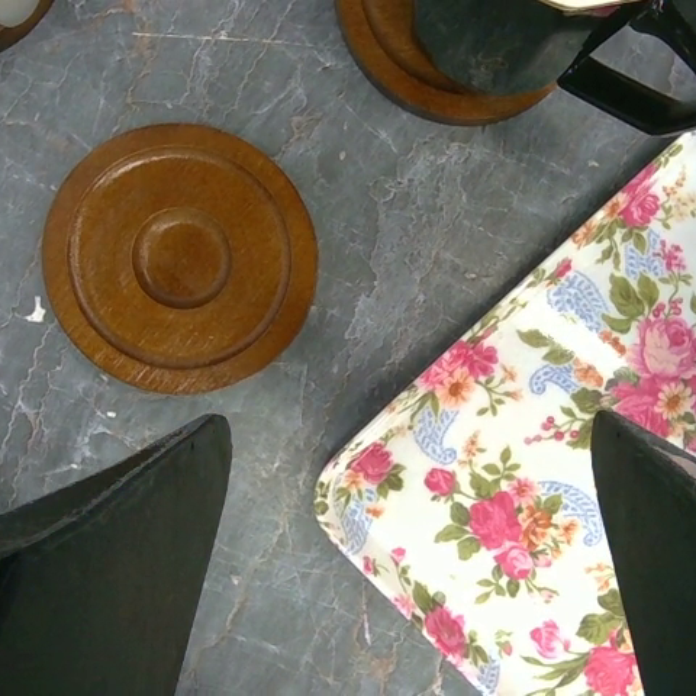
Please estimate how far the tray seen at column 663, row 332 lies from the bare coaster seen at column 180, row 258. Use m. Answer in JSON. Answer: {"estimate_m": 0.210}
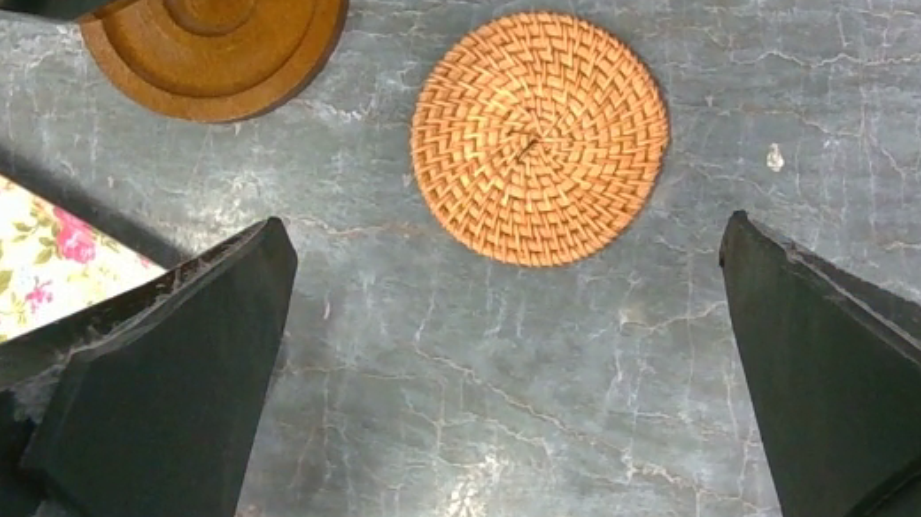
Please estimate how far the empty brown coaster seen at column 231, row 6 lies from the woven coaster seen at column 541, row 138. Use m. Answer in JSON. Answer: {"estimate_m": 0.135}
